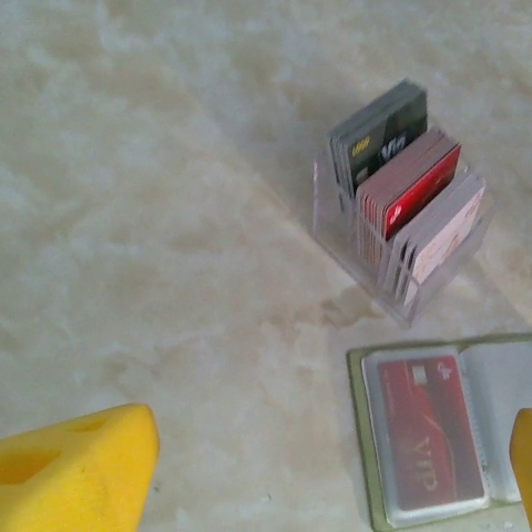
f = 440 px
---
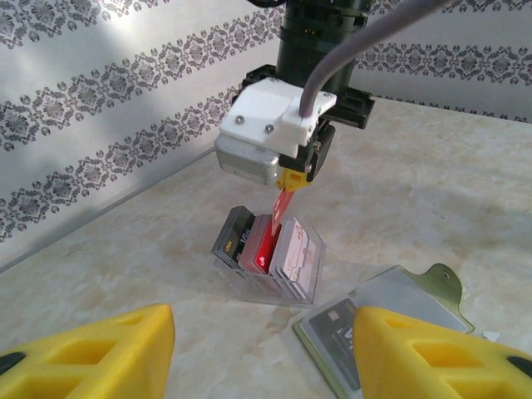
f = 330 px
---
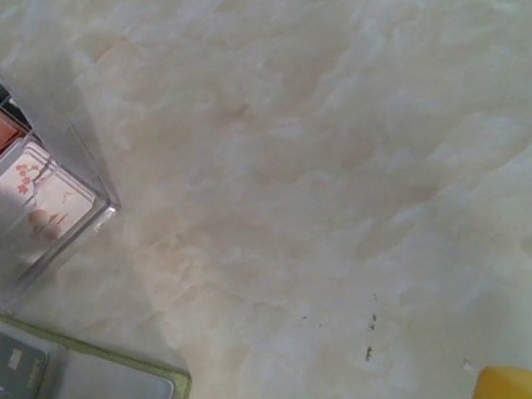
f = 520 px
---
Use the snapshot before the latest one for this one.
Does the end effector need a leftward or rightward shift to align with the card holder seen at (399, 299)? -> Right.
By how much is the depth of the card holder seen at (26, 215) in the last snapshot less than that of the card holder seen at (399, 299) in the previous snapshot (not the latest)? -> 51 mm.
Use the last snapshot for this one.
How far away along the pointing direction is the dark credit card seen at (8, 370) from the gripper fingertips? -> Around 162 mm.
